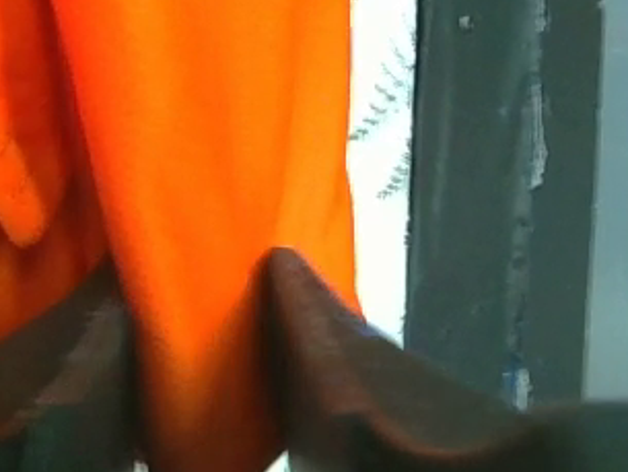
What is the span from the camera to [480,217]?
10.28 inches

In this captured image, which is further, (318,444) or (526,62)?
(526,62)

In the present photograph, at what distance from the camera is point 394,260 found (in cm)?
22.5

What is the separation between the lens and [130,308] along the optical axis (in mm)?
113

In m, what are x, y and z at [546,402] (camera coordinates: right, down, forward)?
(0.082, 0.059, 0.307)

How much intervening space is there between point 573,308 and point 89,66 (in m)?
0.249

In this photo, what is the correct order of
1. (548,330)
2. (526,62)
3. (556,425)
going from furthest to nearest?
(548,330)
(526,62)
(556,425)

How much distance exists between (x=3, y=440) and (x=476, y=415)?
4.2 centimetres

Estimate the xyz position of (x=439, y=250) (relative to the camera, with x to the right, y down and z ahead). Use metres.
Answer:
(0.036, 0.004, 0.244)

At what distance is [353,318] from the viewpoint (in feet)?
0.354

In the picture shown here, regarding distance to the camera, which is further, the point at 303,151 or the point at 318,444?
the point at 303,151

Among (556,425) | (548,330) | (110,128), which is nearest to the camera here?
(556,425)

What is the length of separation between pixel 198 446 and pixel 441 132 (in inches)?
5.73

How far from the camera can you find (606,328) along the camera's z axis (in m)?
0.345

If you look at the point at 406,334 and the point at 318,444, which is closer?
the point at 318,444

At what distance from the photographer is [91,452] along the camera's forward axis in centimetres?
8.6

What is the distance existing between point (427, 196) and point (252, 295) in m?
0.120

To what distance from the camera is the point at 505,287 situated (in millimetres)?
277

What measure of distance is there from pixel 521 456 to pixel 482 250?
22.7 cm

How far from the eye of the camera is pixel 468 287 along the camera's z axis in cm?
25.9

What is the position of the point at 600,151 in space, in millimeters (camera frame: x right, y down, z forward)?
(111, -34, 328)

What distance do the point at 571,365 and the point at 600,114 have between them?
0.097m

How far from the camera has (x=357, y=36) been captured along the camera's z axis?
0.205 m
